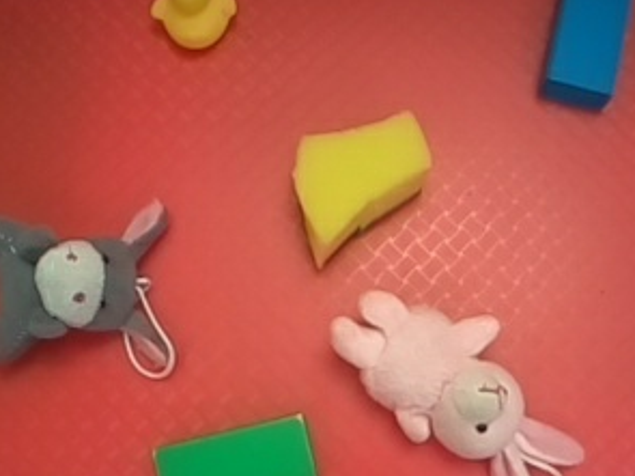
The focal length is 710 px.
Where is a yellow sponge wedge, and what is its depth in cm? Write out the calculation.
Pixel: (360, 184)
Edges: (300, 205), (429, 171)
Apparent size = √((429 − 300)² + (205 − 171)²) = 133 px
Real size ≈ 5.2 cm
Depth = focal length × real size / apparent size = 710 × 5.2 / 133 = 27.8 cm
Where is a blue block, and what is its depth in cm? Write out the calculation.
Pixel: (586, 33)
Edges: (554, 30), (623, 45)
Apparent size = √((623 − 554)² + (45 − 30)²) = 71 px
Real size ≈ 3.1 cm
Depth = focal length × real size / apparent size = 710 × 3.1 / 71 = 31.0 cm
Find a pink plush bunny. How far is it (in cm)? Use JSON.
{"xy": [453, 395], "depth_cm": 26.4}
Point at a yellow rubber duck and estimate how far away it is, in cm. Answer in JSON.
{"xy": [192, 5], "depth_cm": 29.7}
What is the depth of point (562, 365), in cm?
29.6
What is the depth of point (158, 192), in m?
0.301
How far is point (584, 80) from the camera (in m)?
0.299
